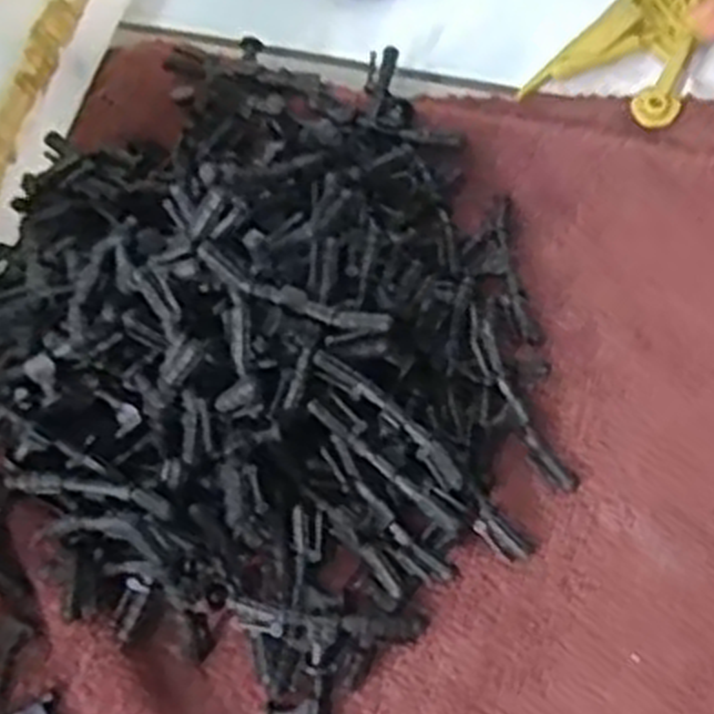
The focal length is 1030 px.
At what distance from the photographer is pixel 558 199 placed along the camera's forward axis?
30.5 cm

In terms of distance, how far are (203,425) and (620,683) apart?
122mm

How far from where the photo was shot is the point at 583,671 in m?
0.252

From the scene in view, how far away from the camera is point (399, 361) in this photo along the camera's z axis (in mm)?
279

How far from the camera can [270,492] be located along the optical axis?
0.279 meters

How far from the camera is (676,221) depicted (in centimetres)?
29.2

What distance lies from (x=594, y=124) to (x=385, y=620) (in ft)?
0.527

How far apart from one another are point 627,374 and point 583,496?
0.122 ft

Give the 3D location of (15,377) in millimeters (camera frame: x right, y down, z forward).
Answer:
(-85, 6, 281)

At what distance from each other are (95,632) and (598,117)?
0.677 ft

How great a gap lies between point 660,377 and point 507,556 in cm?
6.5

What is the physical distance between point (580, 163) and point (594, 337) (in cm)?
5.7

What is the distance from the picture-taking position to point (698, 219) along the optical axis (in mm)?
291

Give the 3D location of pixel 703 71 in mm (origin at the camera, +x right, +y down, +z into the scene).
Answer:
(110, -90, 316)

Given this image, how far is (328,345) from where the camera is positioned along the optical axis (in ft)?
0.873

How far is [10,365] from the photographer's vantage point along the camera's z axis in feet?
0.922

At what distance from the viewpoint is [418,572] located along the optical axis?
10.39 inches

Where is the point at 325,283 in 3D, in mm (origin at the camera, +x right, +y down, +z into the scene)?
(-7, -18, 266)
